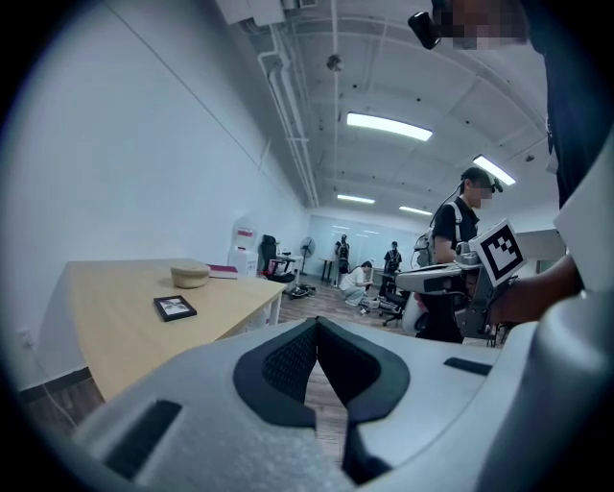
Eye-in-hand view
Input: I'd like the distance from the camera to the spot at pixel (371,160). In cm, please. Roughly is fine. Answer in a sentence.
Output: I'd say 354 centimeters.
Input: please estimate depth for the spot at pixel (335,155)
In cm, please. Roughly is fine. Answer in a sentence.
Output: The spot at pixel (335,155) sits about 275 centimeters away.
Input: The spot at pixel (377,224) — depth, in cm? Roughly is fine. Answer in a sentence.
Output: It's about 503 centimeters away.
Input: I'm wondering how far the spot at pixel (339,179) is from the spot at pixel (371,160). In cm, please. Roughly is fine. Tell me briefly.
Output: Close to 129 centimeters.
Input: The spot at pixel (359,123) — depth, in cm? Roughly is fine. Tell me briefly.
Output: 159 centimeters, roughly.
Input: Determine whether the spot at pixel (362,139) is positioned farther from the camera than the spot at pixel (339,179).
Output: no
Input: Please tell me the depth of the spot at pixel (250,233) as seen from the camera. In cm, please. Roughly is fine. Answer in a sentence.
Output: It's 181 centimeters away.
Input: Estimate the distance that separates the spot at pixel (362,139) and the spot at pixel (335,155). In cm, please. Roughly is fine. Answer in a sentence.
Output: My estimate is 90 centimeters.
